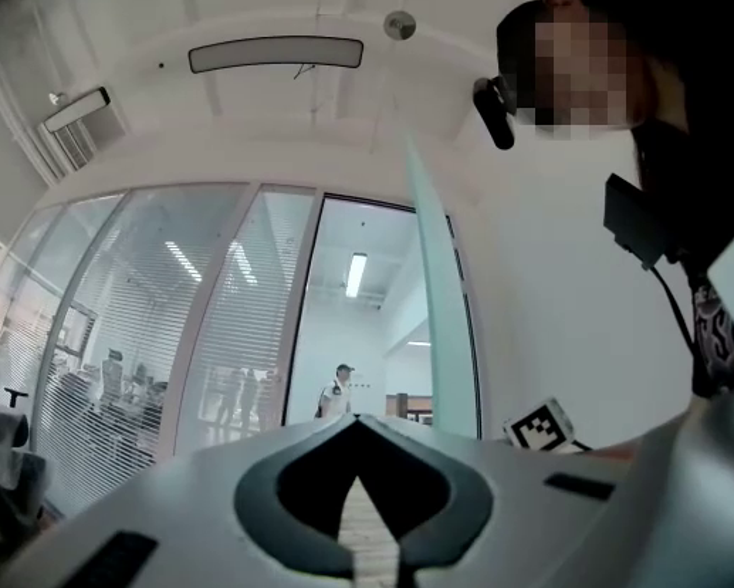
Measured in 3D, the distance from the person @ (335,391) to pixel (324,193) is 1.20 m.
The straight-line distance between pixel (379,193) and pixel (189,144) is 1.91 m.
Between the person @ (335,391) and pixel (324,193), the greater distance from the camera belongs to pixel (324,193).
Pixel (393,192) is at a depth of 1.47 m.
